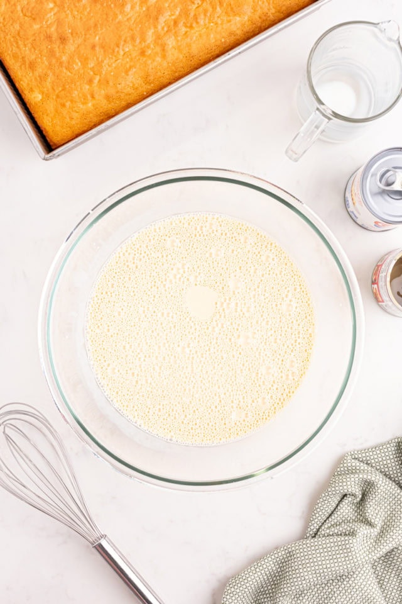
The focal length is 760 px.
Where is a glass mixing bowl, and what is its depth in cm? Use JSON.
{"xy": [318, 375], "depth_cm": 73.0}
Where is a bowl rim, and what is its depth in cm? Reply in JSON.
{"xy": [218, 178], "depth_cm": 71.0}
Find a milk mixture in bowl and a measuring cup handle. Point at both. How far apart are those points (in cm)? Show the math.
Milk mixture in bowl: at (200, 328), depth ≈ 71.0 cm
Measuring cup handle: at (306, 136), depth ≈ 67.2 cm
Gap in the image plane ≈ 19.5 cm
Depth gap = 71.0 − 67.2 = 3.8 cm
Distance = √(gap in the image plane² + depth gap²) = √(19.5² + 3.8²) = 19.9 cm
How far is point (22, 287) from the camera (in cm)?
73.7
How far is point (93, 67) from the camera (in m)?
0.651
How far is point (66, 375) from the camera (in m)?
0.727
